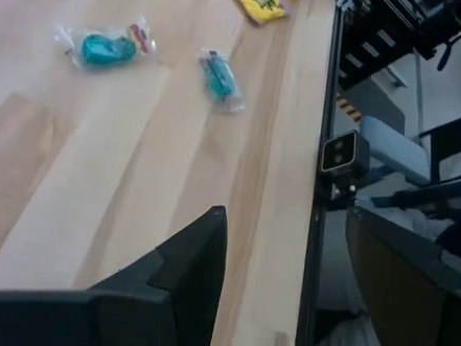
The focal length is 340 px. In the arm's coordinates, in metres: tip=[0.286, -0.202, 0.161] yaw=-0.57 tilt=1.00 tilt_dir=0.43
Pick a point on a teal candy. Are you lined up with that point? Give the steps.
Teal candy: at (106, 52)
Going straight down, the gripper lands at: (113, 271)
Error right in the image ≈ -0.038 m
Error up in the image ≈ 0.157 m
Image right, in the arm's axes = (cos(yaw), sin(yaw)) = (cos(-0.57), sin(-0.57)) = (0.842, -0.540)
Image up, in the arm's axes = (-sin(yaw), cos(yaw)) = (0.540, 0.842)
Move = error right × image right + error up × image up = -0.038 × (0.842, -0.540) + 0.157 × (0.540, 0.842) = (0.053, 0.153) m
New position = tip + move = (0.286, -0.202) + (0.053, 0.153) = (0.339, -0.049) m
Distance to move = √(0.053² + 0.153²) = 0.162 m
Lined up (within 0.02 m)? 0.162 ≥ 0.02, so no
